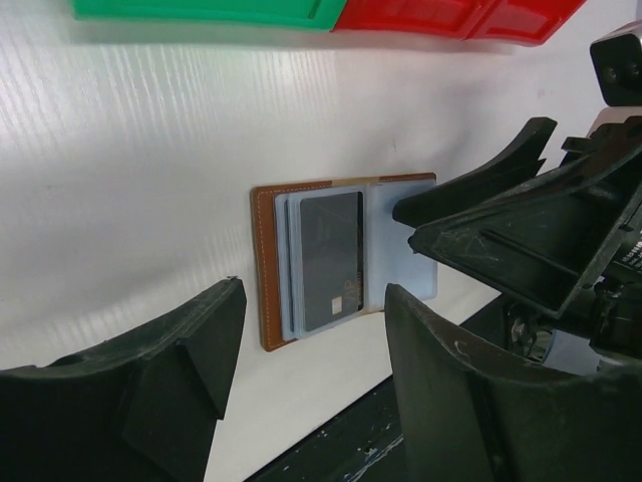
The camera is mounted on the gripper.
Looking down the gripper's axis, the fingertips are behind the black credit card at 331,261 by 2.9 inches.
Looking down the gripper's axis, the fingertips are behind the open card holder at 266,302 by 1.6 inches.
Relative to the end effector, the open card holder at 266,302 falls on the left.
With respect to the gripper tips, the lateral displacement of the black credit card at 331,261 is 0.3 inches right.
